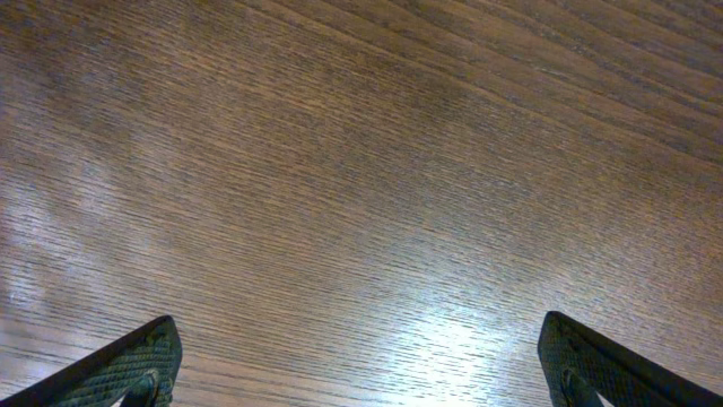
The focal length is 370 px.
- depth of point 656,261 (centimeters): 15.1
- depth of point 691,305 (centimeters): 15.9
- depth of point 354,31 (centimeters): 11.7
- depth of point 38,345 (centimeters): 15.4
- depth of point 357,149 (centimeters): 13.1
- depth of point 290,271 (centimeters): 14.7
